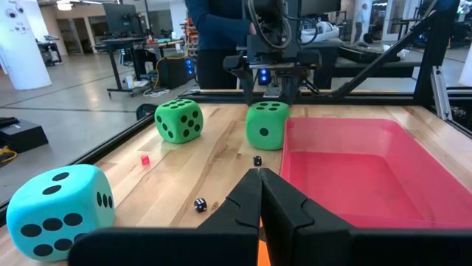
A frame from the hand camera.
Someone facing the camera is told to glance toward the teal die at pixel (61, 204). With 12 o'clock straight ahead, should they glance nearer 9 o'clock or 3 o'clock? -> 3 o'clock
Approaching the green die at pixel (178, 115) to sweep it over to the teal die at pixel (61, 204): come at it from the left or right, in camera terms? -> right
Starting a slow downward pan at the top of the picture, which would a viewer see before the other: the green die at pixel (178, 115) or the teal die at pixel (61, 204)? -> the green die
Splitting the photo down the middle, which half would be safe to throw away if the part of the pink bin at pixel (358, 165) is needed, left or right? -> left
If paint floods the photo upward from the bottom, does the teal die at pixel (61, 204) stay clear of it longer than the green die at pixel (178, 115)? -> no
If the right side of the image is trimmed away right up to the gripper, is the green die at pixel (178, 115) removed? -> no
